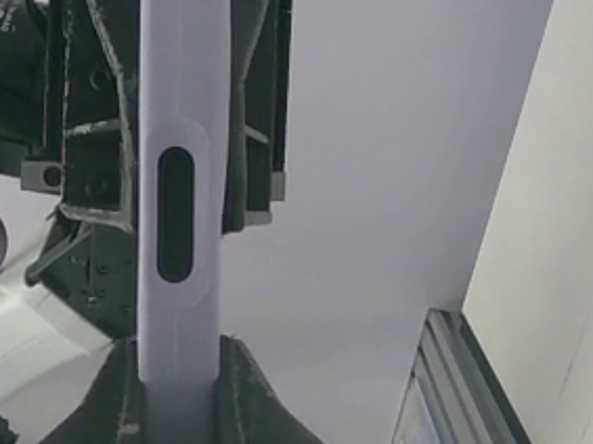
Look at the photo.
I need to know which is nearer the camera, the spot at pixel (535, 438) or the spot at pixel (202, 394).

the spot at pixel (202, 394)

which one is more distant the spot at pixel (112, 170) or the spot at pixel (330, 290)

the spot at pixel (330, 290)

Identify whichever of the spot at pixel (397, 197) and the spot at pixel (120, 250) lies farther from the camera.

the spot at pixel (397, 197)

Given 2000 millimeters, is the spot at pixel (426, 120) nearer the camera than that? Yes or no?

yes

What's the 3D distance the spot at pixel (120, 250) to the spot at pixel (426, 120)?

475 millimeters

